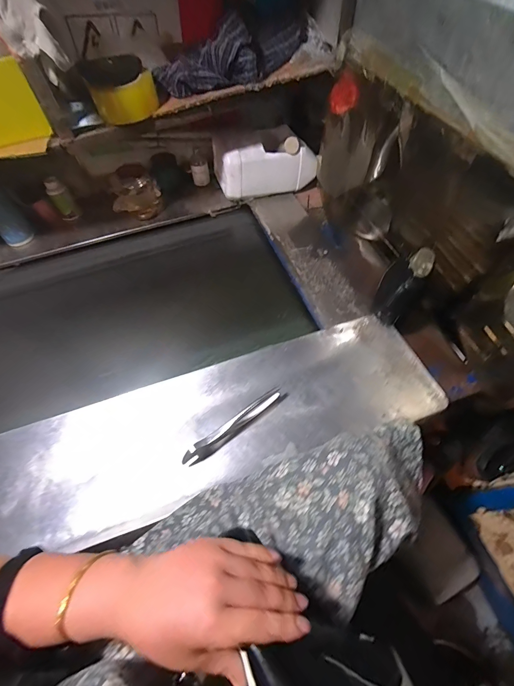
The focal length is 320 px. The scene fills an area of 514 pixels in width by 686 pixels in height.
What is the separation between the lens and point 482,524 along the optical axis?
85.8 centimetres

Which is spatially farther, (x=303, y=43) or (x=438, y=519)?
(x=438, y=519)

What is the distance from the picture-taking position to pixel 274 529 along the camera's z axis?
1.223 ft

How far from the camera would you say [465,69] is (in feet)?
1.508

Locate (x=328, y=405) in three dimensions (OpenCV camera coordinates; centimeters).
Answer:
(12.7, 11.1, 56.4)

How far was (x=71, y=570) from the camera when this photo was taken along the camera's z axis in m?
0.293

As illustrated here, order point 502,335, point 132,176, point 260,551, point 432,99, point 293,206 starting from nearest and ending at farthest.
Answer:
1. point 260,551
2. point 432,99
3. point 502,335
4. point 132,176
5. point 293,206

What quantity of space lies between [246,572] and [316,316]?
48.4 cm

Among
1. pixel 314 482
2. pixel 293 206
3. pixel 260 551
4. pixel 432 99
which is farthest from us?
pixel 293 206

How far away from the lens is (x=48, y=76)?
515 mm

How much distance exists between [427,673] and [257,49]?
1.639 metres

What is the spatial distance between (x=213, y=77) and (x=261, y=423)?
28.01 inches

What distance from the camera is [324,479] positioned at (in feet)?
1.244

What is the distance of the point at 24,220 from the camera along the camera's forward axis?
80.4cm

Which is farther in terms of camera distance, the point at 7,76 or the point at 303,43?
the point at 303,43

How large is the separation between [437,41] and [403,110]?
122 millimetres

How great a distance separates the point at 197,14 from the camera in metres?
0.727

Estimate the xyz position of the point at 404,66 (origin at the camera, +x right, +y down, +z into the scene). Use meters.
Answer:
(0.260, -0.484, 0.557)

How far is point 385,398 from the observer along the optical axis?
561 mm

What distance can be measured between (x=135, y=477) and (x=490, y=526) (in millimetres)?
904

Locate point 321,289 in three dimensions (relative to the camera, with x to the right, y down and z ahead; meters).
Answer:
(0.146, -0.121, 0.713)

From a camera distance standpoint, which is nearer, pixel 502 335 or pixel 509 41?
pixel 509 41
